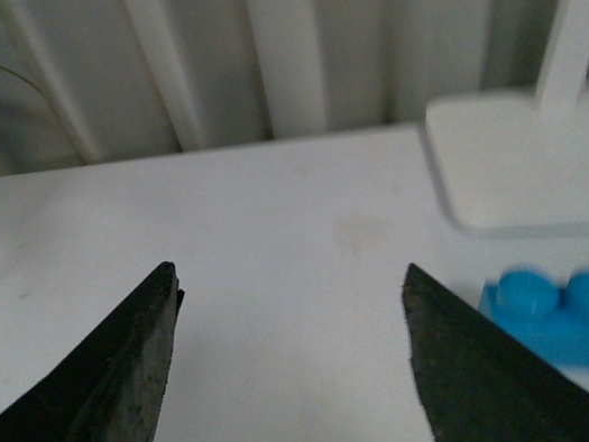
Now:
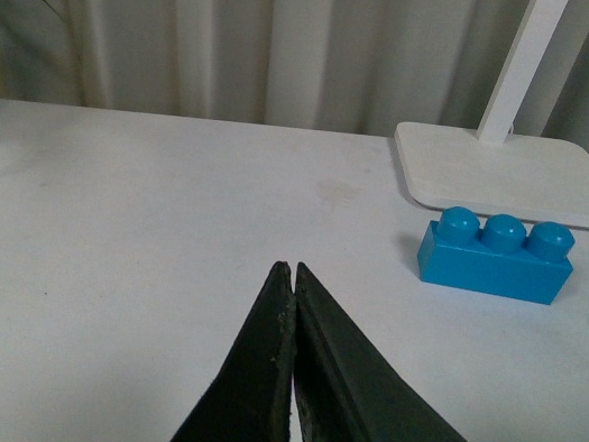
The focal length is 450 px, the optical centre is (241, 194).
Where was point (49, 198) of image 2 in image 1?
[31, 313]
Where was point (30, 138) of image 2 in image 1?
[11, 229]
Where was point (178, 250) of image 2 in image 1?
hidden
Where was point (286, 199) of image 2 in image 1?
[298, 257]
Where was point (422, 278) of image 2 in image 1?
hidden
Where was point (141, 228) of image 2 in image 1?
hidden
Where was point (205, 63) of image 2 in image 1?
[182, 87]
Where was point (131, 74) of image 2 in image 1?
[109, 115]
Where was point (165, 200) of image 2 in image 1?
hidden
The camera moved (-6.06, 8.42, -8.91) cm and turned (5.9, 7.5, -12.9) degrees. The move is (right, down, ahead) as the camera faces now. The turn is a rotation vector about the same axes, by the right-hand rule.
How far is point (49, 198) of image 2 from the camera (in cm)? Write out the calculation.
Same point in image 1: (31, 313)
Lens distortion: small
With the camera's turn undone = (31, 313) rotated by (-5.9, -7.5, 12.9) degrees = (-83, 312)
Parallax in x = -83 - 49 = -132 px
Pixels from centre = -83 - 241 = -324 px
Depth = (focal length * move right - pixels from centre * move ahead) / parallax = (450 * (-6.06) - (-324) * (-8.91)) / (-132) = (-2727 - 2886.84) / (-132) = -5613.84 / (-132) = 42.5 cm
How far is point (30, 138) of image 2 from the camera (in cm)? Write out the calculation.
Same point in image 1: (11, 229)
Lens distortion: small
With the camera's turn undone = (11, 229) rotated by (-5.9, -7.5, 12.9) degrees = (-79, 216)
Parallax in x = -79 - 30 = -109 px
Pixels from centre = -79 - 241 = -320 px
Depth = (focal length * move right - pixels from centre * move ahead) / parallax = (450 * (-6.06) - (-320) * (-8.91)) / (-109) = (-2727 - 2851.2) / (-109) = -5578.2 / (-109) = 51.2 cm
